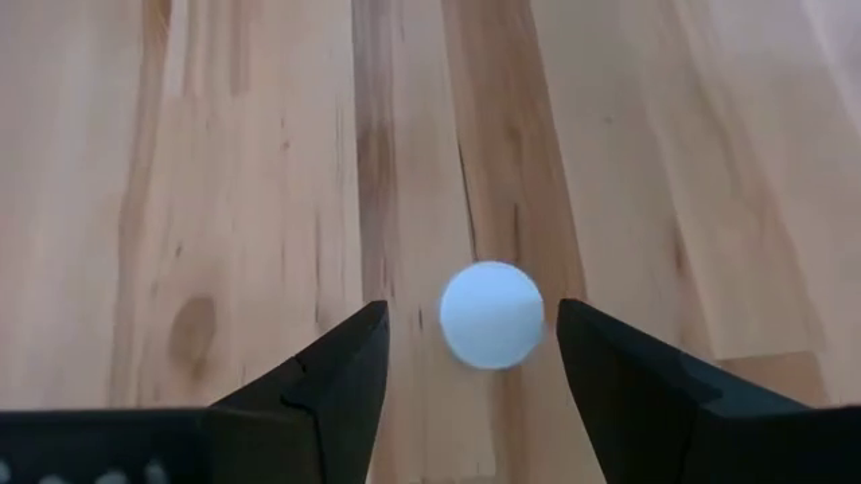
Question: How far should you strafe to line up with the round white cap at (493, 313) (cm)? Return JSON. Use signs: + is right.
Answer: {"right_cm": 0.3}

